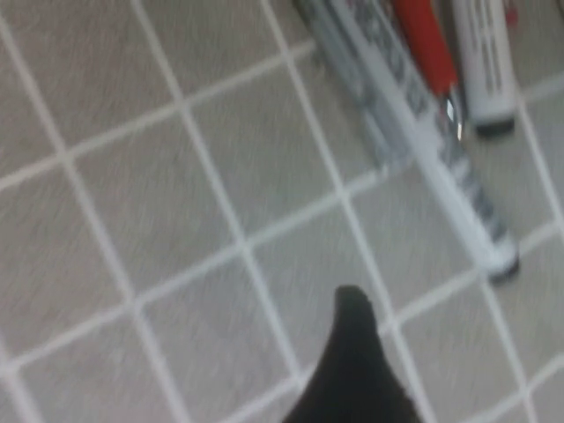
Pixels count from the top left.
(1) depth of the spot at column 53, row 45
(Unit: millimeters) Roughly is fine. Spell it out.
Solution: one hundred sixty-four millimetres
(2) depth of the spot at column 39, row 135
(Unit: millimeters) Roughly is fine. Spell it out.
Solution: one hundred sixty-four millimetres
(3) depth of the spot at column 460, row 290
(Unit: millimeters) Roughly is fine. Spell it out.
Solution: two hundred nine millimetres
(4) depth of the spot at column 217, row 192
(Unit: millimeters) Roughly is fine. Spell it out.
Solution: one hundred eighty-one millimetres
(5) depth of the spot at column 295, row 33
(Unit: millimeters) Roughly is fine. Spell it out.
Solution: one hundred eighty-four millimetres
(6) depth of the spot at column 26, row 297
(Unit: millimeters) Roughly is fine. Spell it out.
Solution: one hundred sixty-six millimetres
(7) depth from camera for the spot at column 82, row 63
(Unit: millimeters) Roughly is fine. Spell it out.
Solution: one hundred sixty-six millimetres
